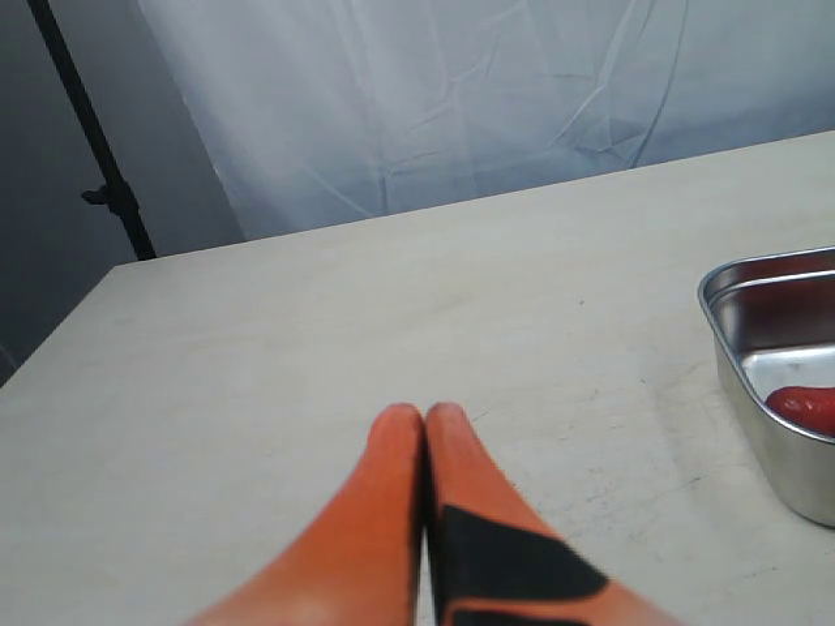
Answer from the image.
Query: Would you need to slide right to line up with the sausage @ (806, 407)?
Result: yes
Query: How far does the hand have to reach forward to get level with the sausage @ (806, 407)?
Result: I'd say 18.6 centimetres.
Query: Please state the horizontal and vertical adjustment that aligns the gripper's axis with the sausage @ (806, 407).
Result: Go 19.7 centimetres right and 10.3 centimetres down.
